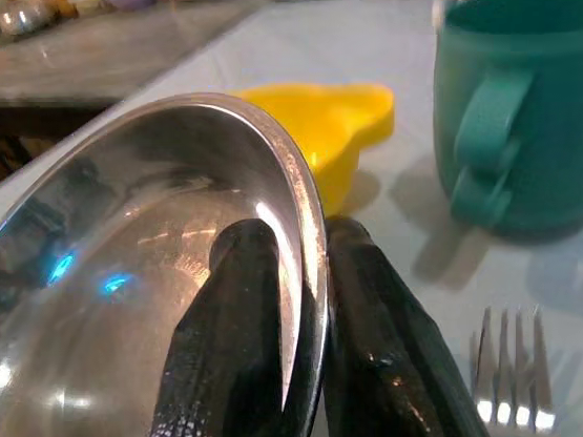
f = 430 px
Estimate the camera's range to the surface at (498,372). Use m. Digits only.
0.140
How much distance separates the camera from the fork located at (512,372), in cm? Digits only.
13.8
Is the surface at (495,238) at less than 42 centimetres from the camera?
yes
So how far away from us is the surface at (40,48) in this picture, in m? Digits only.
0.806
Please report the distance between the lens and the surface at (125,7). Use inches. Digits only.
35.0
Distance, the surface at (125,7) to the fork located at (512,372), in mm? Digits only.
993
